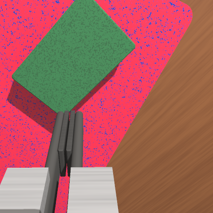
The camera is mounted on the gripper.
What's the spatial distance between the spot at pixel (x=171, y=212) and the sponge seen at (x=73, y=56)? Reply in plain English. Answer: Straight-line distance, the spot at pixel (x=171, y=212) to the sponge seen at (x=73, y=56): 31.4 centimetres.
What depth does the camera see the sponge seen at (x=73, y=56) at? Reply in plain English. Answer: The distance between the camera and the sponge seen at (x=73, y=56) comes out to 21.8 centimetres.
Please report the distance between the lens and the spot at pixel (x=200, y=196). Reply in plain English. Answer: The range from the camera to the spot at pixel (x=200, y=196) is 37.1 centimetres.
